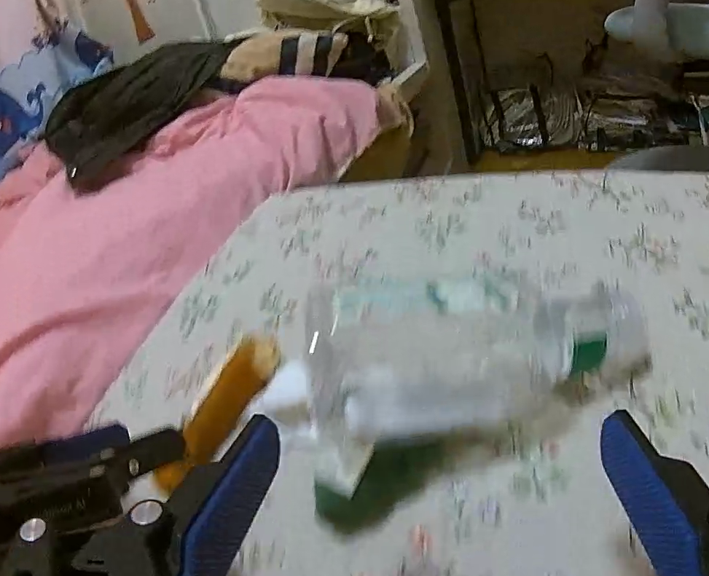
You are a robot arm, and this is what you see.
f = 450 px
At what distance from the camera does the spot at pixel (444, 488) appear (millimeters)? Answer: 188 mm.
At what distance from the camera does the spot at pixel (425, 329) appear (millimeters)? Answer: 169 mm.
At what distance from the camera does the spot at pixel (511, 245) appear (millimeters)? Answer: 306 mm.
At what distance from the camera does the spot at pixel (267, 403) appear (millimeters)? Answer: 265 mm.
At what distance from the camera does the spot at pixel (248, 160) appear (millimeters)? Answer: 553 mm.
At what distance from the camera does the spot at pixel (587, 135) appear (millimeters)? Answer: 1206 mm.
